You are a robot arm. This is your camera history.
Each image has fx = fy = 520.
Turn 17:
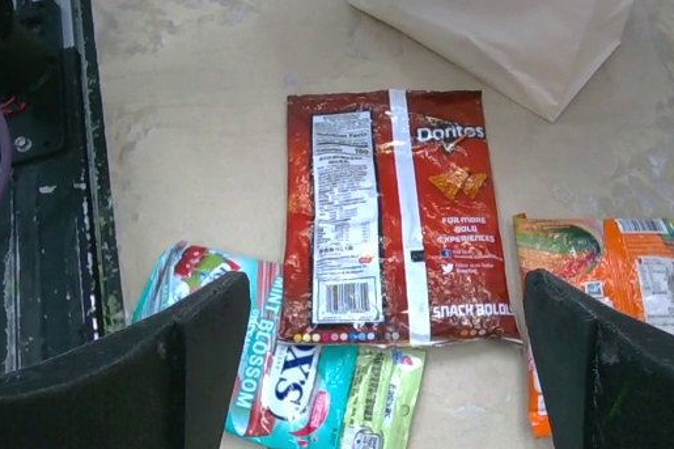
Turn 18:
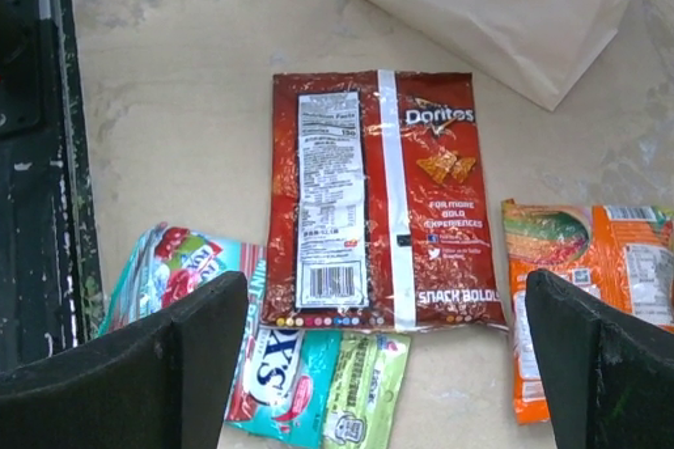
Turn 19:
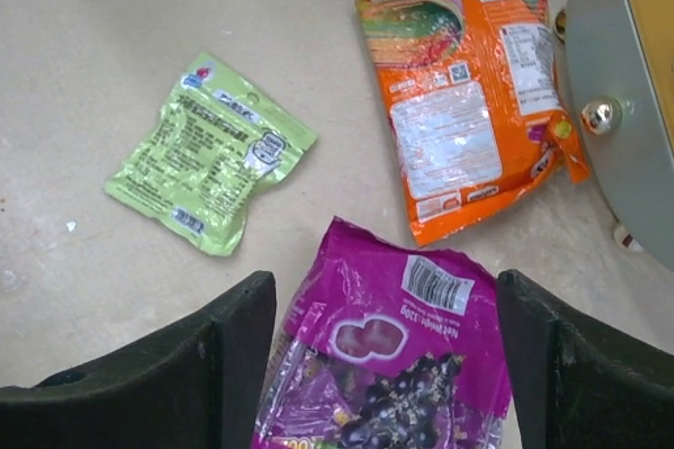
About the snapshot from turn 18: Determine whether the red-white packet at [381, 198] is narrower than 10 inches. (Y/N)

Y.

